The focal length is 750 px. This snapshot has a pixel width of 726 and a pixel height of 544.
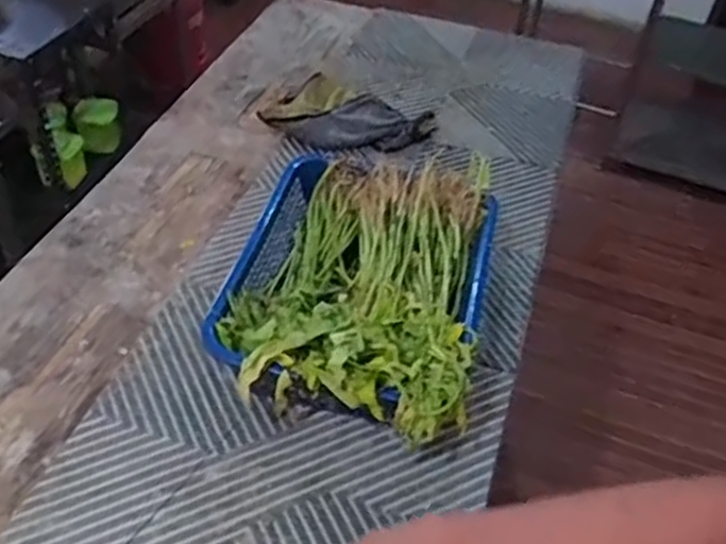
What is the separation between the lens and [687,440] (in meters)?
2.000

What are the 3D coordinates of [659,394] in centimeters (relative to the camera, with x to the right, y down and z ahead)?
(80.9, 33.5, 204.5)

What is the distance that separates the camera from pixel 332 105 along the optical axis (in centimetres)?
112.7

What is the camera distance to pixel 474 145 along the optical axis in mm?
1117

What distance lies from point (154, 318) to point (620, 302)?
5.867 ft

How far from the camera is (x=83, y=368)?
0.790 meters

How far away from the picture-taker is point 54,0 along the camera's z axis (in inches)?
67.43

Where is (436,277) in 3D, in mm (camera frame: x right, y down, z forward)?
(78, 6, 802)

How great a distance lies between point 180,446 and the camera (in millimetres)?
723

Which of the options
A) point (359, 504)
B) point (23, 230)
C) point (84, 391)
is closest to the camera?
point (359, 504)

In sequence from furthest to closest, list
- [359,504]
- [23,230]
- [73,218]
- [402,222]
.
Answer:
[23,230]
[73,218]
[402,222]
[359,504]

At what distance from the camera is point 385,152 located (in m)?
1.074

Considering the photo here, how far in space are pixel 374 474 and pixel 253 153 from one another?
513mm

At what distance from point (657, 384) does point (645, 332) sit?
229 mm

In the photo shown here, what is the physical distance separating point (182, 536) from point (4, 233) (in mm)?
1269

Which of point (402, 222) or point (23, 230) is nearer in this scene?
point (402, 222)

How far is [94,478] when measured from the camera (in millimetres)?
692

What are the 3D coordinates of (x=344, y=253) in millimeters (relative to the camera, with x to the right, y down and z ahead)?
(-21, -22, 882)

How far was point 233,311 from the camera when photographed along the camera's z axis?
747mm

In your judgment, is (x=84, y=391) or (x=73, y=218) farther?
(x=73, y=218)

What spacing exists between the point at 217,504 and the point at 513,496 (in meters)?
1.267

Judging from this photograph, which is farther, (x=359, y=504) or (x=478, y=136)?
(x=478, y=136)

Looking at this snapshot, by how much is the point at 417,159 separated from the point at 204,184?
0.296 metres
